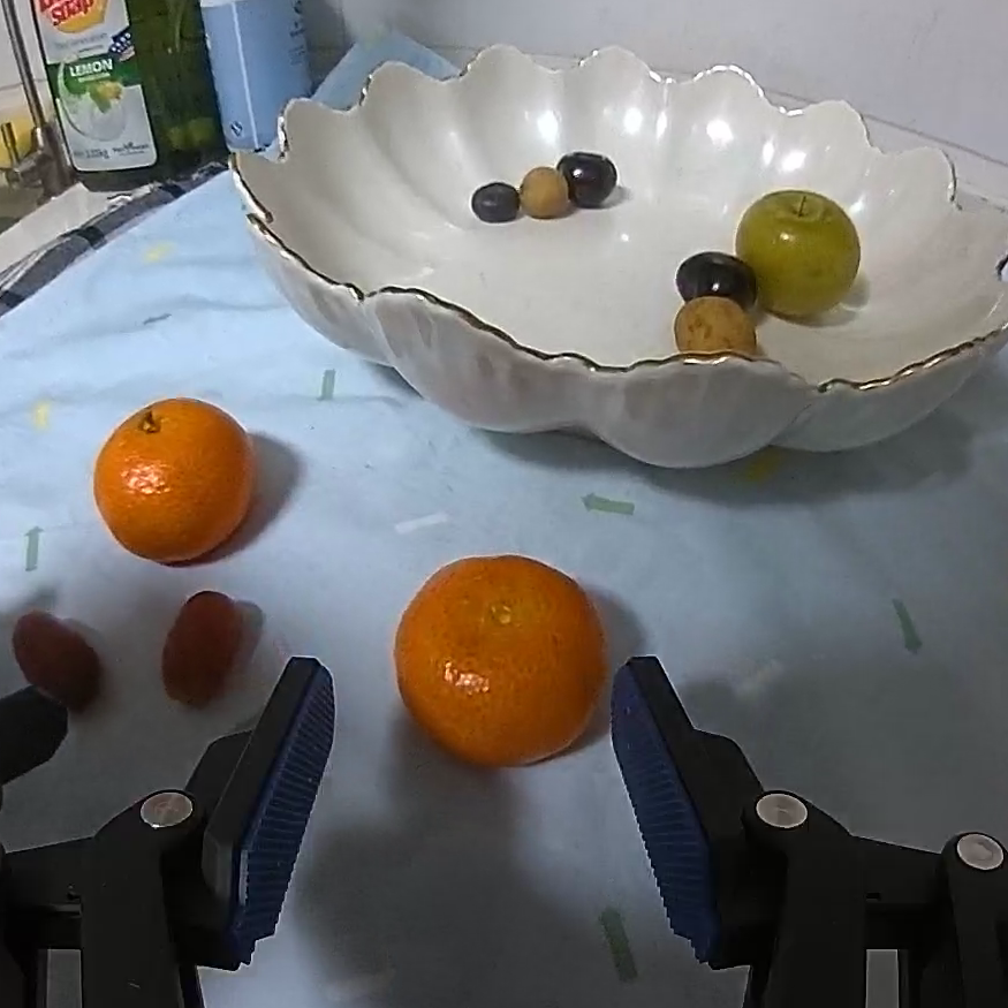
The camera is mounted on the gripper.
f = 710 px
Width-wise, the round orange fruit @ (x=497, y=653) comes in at 4.2 cm.
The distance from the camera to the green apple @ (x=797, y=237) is 22.1 cm.
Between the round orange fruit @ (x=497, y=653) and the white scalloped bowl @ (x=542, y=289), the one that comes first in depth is the round orange fruit.
